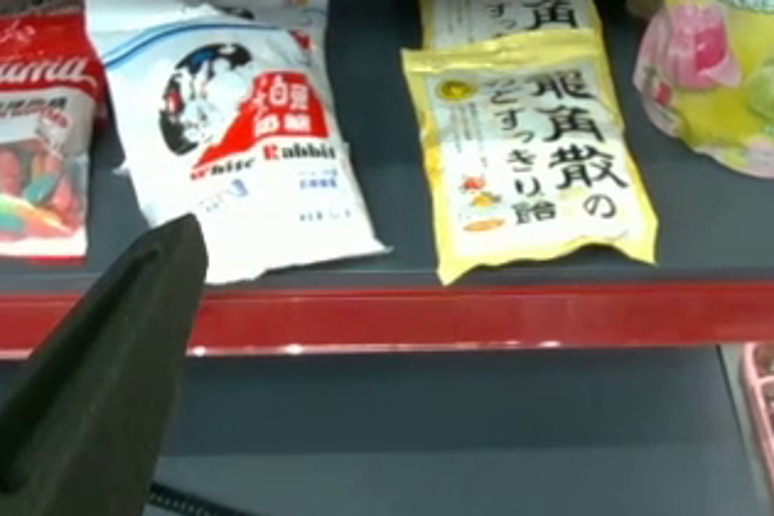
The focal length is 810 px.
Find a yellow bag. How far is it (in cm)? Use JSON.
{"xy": [536, 183], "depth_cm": 46.7}
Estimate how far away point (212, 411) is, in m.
0.82
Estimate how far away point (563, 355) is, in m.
0.86
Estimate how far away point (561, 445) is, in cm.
79.6
